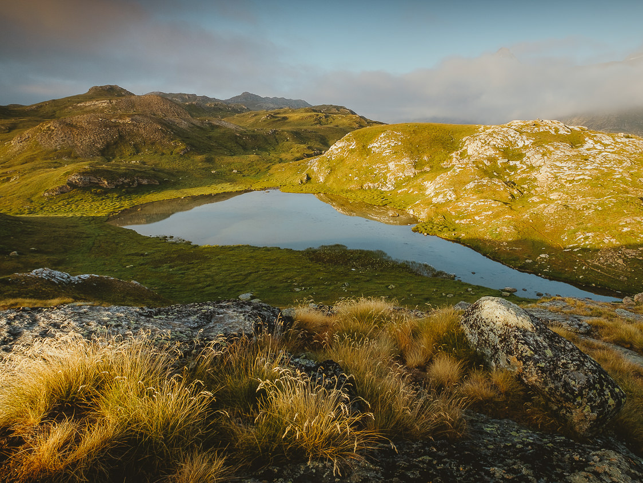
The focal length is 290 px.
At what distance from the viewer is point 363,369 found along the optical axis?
5.14 metres

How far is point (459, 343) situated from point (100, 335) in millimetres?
7766

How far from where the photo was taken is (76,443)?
334cm

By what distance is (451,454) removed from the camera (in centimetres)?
366

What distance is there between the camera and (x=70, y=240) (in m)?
44.5

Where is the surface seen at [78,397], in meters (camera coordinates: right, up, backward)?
(-3.09, -2.02, -4.10)

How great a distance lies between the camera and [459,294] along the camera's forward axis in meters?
28.5

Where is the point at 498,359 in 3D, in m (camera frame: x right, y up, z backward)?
(3.93, -2.58, -5.88)

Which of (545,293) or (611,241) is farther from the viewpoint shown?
(611,241)

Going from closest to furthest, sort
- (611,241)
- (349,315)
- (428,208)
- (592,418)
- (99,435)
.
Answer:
1. (99,435)
2. (592,418)
3. (349,315)
4. (611,241)
5. (428,208)

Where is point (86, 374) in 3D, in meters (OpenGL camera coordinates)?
(-3.13, -1.80, -4.28)

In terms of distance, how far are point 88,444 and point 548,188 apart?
69079 mm

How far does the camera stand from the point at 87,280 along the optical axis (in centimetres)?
2071

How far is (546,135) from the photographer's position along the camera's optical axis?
66113mm

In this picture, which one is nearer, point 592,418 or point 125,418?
point 125,418

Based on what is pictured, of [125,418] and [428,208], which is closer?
[125,418]

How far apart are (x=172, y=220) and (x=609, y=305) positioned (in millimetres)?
67223

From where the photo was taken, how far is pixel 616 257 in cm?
3450

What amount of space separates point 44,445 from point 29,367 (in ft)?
5.38

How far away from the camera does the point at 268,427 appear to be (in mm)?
3682

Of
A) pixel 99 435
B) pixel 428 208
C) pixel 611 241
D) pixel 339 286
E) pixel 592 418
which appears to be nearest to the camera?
pixel 99 435

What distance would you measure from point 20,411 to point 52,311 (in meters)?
4.36

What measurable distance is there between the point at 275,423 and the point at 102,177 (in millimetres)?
95399
